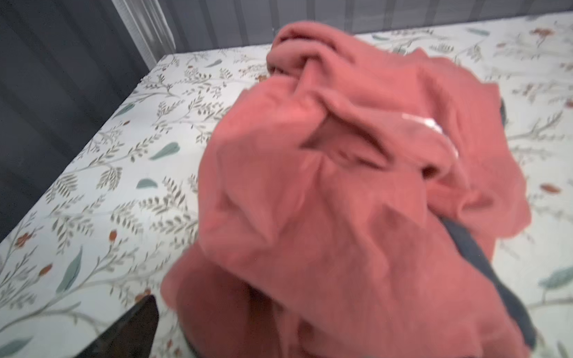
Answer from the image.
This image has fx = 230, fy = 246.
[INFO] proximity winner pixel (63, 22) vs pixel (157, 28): pixel (63, 22)
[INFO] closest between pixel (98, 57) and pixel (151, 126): pixel (151, 126)
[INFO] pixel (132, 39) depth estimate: 14.2 inches
